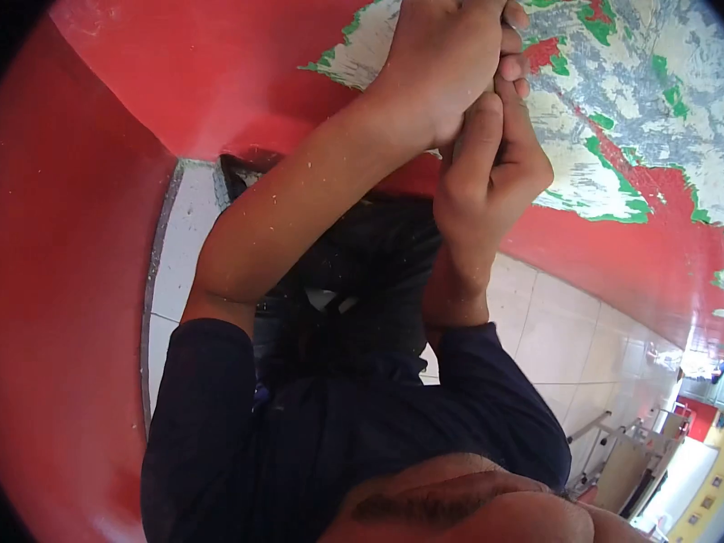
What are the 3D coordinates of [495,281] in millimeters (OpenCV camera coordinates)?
(459, 30, 886)

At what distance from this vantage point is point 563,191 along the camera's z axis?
335 mm

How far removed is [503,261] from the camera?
898 millimetres

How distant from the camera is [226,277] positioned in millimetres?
212

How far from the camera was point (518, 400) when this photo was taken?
0.718 feet

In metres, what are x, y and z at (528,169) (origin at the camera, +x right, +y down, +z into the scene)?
(0.094, -0.060, 0.131)

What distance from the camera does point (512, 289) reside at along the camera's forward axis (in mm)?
920

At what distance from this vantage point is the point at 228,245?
0.660 ft

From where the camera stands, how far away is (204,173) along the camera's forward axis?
0.659m

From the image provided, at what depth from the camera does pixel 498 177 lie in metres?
0.141

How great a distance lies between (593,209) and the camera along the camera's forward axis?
330 millimetres

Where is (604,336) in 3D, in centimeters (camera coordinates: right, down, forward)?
(148.4, 38.7, 119.1)
